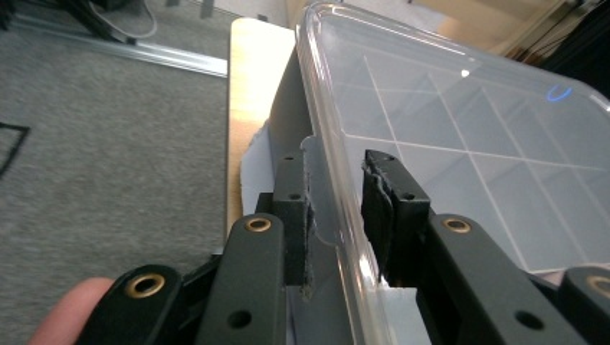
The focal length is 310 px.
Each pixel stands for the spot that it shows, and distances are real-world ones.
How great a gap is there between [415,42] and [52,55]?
114.7 cm

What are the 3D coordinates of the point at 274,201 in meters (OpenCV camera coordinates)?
(-0.008, 0.007, 0.079)

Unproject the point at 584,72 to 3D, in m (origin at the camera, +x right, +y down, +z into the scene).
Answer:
(1.160, -0.414, 1.285)

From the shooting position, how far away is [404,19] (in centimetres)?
212.0

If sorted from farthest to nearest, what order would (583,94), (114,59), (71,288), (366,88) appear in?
(114,59) > (71,288) > (583,94) > (366,88)

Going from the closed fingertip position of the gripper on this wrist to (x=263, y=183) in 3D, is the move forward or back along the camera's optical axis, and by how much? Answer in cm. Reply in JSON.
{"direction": "forward", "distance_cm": 9.1}

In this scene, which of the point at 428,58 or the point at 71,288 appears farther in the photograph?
the point at 71,288

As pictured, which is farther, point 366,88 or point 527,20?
point 527,20

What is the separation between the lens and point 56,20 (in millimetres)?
1004

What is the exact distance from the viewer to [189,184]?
900 millimetres

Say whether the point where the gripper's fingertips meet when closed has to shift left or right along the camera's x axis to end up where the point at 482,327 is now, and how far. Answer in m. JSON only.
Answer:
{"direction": "right", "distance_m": 0.019}

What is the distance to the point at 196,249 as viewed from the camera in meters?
0.815

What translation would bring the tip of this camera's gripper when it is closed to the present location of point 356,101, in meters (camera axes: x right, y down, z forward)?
(0.023, -0.048, 0.090)

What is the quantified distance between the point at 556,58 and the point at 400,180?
1746 mm

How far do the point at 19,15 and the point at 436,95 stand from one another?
4.257 feet

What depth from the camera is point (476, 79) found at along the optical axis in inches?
9.78

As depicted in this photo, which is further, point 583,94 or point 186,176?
point 186,176

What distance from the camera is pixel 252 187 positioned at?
20.0 cm

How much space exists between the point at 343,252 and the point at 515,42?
2.105 metres

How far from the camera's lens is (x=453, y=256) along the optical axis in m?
0.061

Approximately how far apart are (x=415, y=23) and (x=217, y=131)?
69.53 inches

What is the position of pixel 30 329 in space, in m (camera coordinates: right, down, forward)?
(-0.542, 0.312, 0.616)

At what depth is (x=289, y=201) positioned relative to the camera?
3.09 inches

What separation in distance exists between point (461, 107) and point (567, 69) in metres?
1.527

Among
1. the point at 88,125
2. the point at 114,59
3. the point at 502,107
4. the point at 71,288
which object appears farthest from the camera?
the point at 114,59

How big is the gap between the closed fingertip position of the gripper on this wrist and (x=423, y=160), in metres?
0.103

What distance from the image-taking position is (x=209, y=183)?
92.7 cm
